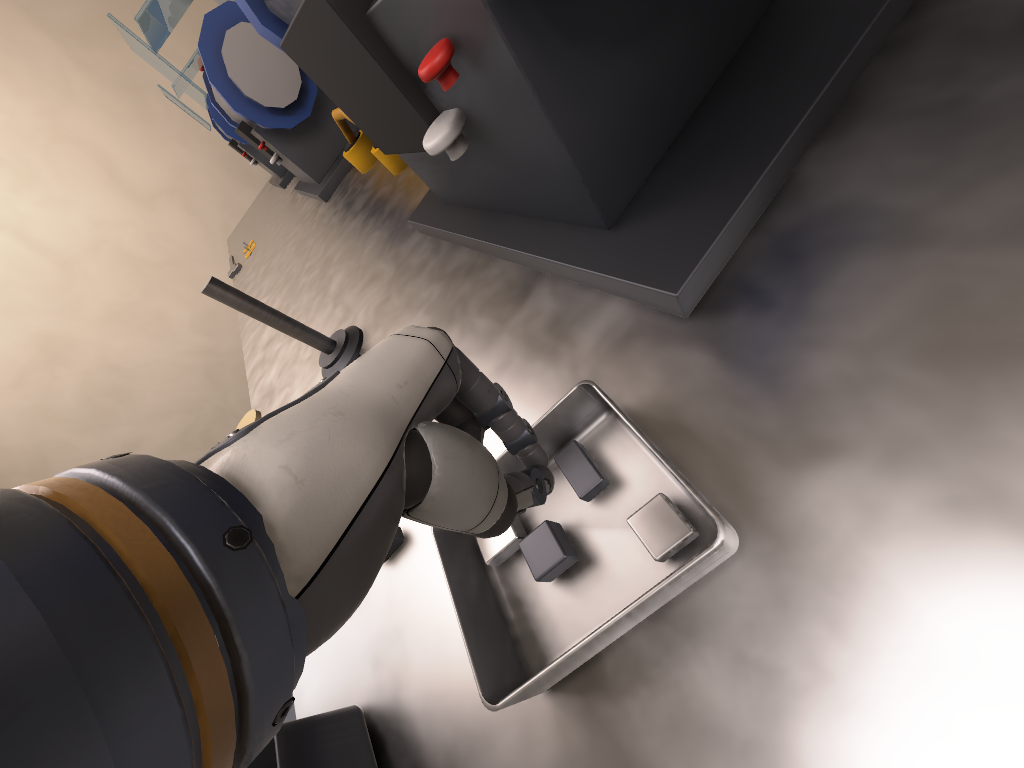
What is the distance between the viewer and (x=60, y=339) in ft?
8.235

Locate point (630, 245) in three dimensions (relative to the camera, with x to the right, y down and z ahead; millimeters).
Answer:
(95, -111, 291)

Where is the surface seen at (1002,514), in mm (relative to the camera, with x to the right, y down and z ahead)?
(204, 54, 151)

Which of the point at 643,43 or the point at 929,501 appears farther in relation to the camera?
the point at 643,43

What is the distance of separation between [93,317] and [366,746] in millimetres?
3717

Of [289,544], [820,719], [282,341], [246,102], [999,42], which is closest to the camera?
[289,544]

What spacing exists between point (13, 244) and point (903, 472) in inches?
155.50

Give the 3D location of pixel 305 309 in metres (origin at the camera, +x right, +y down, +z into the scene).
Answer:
(-0.471, -0.170, 0.827)

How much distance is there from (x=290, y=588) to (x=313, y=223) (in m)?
1.341

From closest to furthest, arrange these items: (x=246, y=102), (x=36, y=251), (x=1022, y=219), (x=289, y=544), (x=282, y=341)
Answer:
(x=289, y=544), (x=1022, y=219), (x=282, y=341), (x=246, y=102), (x=36, y=251)

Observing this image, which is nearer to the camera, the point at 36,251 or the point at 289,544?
the point at 289,544

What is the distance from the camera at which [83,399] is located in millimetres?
2705

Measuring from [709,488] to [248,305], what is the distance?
57.2 cm

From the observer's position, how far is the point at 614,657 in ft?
0.690

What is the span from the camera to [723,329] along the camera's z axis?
0.822 feet

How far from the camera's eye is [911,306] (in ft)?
0.643

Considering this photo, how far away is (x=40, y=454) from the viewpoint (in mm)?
2696

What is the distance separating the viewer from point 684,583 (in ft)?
0.608

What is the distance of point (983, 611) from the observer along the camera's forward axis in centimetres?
14.4

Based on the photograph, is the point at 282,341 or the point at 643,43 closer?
the point at 643,43

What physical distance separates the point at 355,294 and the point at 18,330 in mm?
3409

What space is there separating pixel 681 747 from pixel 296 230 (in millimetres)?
1530

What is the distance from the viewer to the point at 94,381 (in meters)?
2.698
